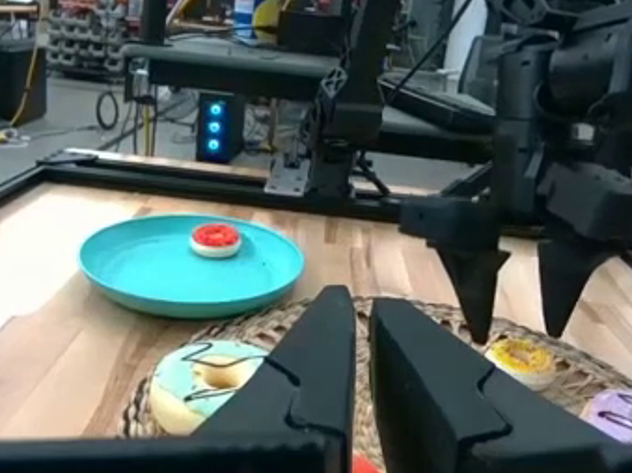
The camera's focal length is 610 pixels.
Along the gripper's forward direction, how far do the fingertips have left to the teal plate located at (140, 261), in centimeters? Around 32.7 centimeters forward.
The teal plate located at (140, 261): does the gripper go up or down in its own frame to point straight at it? Go down.
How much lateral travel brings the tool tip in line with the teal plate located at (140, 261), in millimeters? Maybe 144 millimeters to the left.
